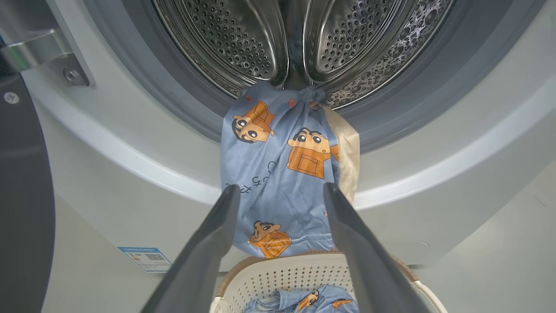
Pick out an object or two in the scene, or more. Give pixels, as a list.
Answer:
- metal hinge (26, 54)
- steel perforated drum (243, 43)
- grey rubber gasket (173, 87)
- blue label (145, 258)

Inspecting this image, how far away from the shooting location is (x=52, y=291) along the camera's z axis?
0.331m
